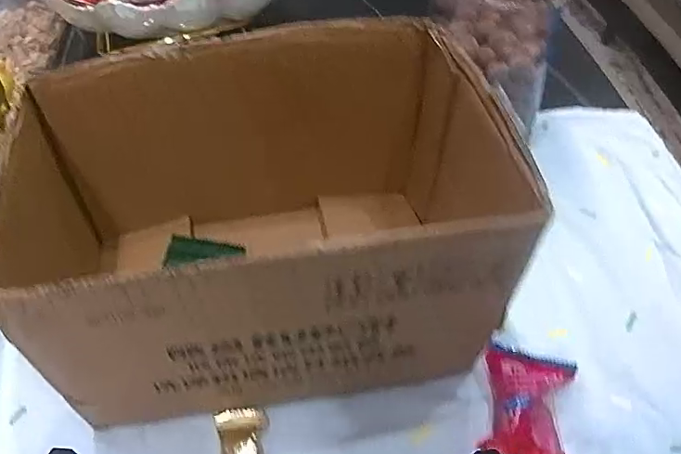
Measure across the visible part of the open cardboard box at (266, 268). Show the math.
Physical size: about 20.4 cm
Opposite edges: (233, 34), (286, 403)
Size in pixels = sqrt((286 - 233)^2 + (403 - 34)^2) = 373 px
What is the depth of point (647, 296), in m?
0.349
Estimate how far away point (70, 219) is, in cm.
33.4
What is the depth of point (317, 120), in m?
0.332
